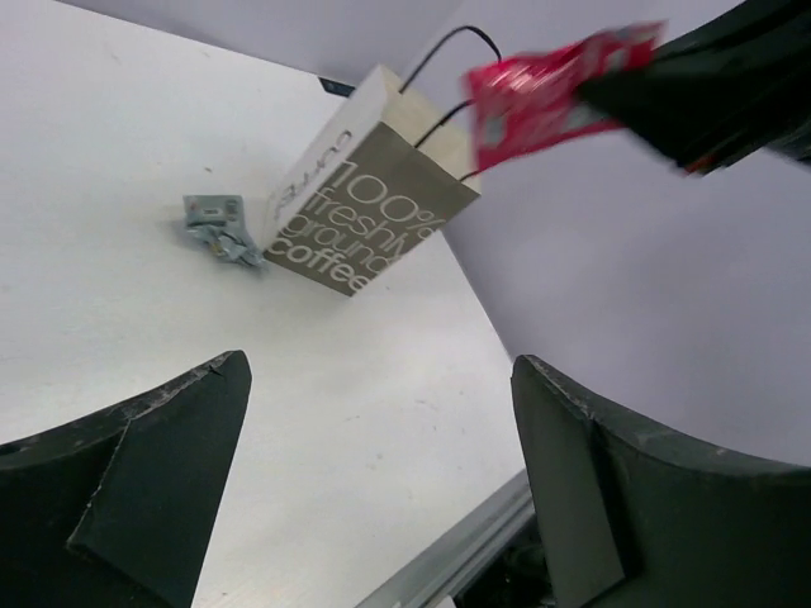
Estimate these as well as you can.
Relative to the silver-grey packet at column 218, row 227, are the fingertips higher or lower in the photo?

lower

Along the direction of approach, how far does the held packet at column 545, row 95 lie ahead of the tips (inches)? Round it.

8in

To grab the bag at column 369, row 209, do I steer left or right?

left

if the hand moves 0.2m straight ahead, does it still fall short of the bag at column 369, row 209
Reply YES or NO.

YES

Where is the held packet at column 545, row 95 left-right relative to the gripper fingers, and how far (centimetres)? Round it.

right 9cm

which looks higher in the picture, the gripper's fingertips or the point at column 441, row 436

the gripper's fingertips

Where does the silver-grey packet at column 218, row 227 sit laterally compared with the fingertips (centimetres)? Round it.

left 18cm

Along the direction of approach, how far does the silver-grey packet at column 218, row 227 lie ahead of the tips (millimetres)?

303mm

